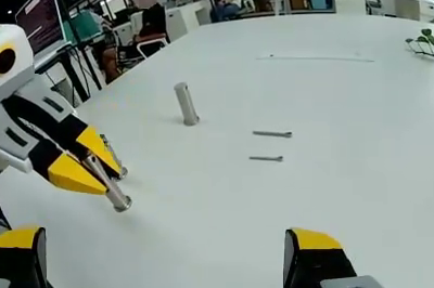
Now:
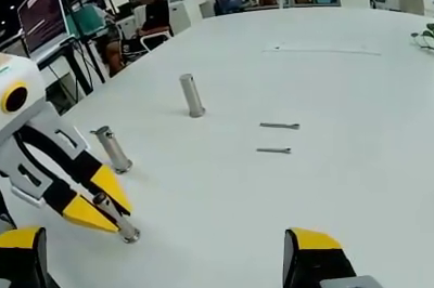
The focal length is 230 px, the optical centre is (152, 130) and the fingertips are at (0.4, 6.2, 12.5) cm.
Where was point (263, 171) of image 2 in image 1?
[256, 179]
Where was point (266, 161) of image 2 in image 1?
[260, 168]
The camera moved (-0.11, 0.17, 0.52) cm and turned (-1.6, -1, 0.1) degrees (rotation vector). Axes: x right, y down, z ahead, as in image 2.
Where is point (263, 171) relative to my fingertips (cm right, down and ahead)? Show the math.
Match in image 1: (256, 179)
Lens distortion: too large to triangulate
Depth ≈ 21.4 cm
Right of the camera ≈ 11.3 cm
Down from the camera ≈ 4.2 cm
From the fingertips = (right, down, depth) − fingertips = (11.3, 4.2, 21.4) − (0.4, 6.2, 12.5) = (10.9, -2.0, 8.9) cm
Would closing now pinch that exact spot? no
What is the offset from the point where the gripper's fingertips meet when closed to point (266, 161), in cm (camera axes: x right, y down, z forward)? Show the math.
Match in image 1: (260, 168)
Lens distortion: too large to triangulate
Depth ≈ 22.2 cm
Right of the camera ≈ 12.1 cm
Down from the camera ≈ 3.2 cm
From the fingertips = (right, down, depth) − fingertips = (12.1, 3.2, 22.2) − (0.4, 6.2, 12.5) = (11.7, -3.0, 9.7) cm
Would closing now pinch that exact spot? no
